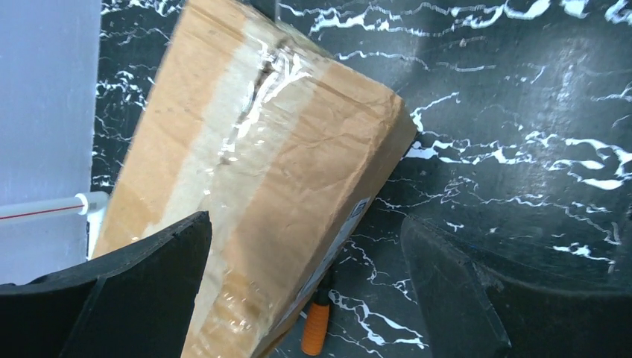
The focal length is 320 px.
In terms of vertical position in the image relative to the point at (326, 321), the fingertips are further up.
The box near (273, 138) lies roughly 4 centimeters from the fingertips.
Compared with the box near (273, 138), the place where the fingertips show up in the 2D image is lower.
